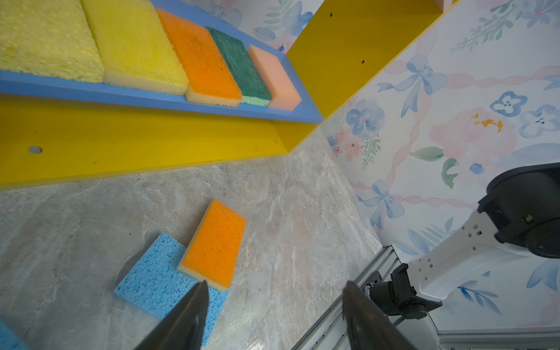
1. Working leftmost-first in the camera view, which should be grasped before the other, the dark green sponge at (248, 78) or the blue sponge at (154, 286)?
the blue sponge
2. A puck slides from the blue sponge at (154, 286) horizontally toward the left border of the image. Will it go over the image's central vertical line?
no
